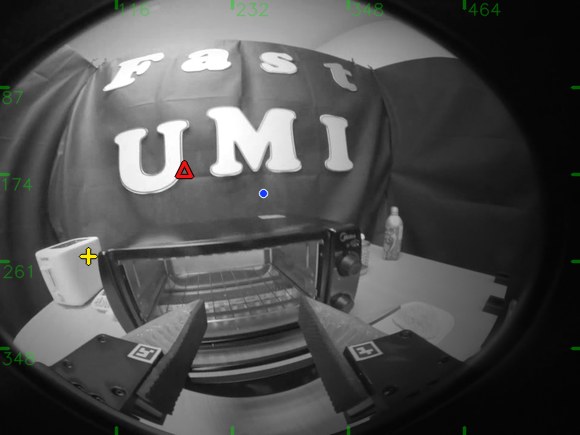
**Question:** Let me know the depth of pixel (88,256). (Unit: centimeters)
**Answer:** 28.2

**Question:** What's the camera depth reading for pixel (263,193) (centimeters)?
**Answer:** 70.2

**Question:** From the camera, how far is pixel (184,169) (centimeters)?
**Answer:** 58.4

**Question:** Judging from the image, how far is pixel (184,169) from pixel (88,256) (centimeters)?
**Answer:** 44.6

